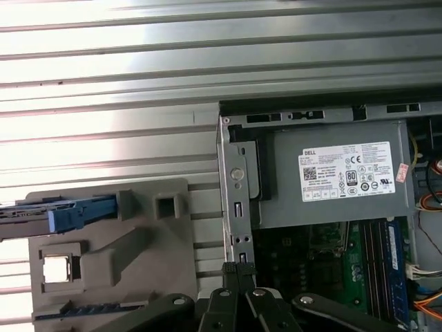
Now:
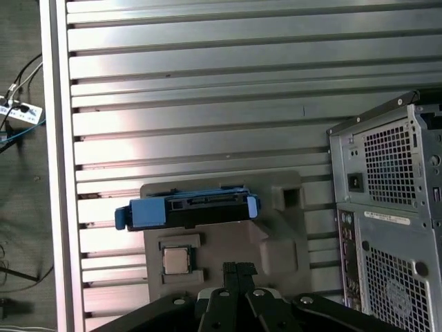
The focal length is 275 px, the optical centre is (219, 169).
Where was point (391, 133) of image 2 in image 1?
hidden
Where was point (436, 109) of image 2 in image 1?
[243, 121]
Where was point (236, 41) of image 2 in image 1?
[128, 47]
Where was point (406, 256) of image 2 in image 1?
hidden
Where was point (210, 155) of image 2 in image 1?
[99, 162]
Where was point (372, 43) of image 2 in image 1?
[267, 49]
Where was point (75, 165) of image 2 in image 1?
out of view
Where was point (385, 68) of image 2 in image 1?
[280, 74]
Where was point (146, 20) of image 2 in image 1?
[38, 26]
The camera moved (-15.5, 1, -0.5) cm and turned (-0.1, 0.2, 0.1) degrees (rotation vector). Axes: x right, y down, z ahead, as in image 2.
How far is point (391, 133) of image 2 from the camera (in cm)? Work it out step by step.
Same point in image 1: hidden, so can't triangulate
Depth by eye ~ 26.8 cm
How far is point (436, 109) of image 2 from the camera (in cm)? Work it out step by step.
Same point in image 1: (243, 121)
Lens distortion: small
Without the rotation = (243, 121) rotated by (0.1, -0.2, -0.1) degrees = (242, 120)
Parallax in x = 242 - 436 = -194 px
Pixels from centre = 242 - 219 = 23 px
Depth = (focal length * move right - pixels from centre * move ahead) / parallax = (275 * (-15.5) - 23 * (-0.5)) / (-194) = (-4262.5 - (-11.5)) / (-194) = -4251 / (-194) = 21.9 cm
